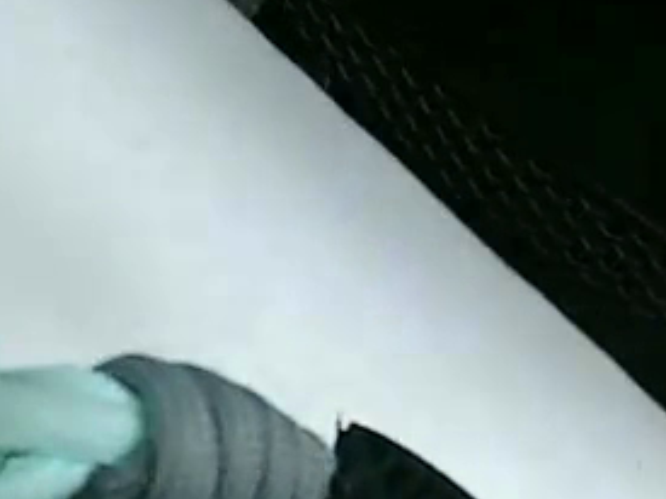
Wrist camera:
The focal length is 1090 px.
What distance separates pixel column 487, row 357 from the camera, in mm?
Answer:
The range from the camera to pixel column 487, row 357 is 415 millimeters.
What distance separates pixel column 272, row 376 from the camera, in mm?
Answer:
The range from the camera to pixel column 272, row 376 is 374 millimeters.
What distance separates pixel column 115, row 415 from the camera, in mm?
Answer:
The range from the camera to pixel column 115, row 415 is 110 millimeters.
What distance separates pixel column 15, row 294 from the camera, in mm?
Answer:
The range from the camera to pixel column 15, row 294 is 350 millimeters.
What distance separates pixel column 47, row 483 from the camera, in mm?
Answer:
The range from the camera to pixel column 47, row 483 is 105 millimeters.
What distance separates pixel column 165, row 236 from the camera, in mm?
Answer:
The range from the camera to pixel column 165, row 236 is 383 millimeters.
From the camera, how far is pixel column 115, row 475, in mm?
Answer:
The depth of pixel column 115, row 475 is 109 millimeters.
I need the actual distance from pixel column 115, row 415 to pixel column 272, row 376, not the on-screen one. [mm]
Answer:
As the crow flies, pixel column 115, row 415 to pixel column 272, row 376 is 265 millimeters.
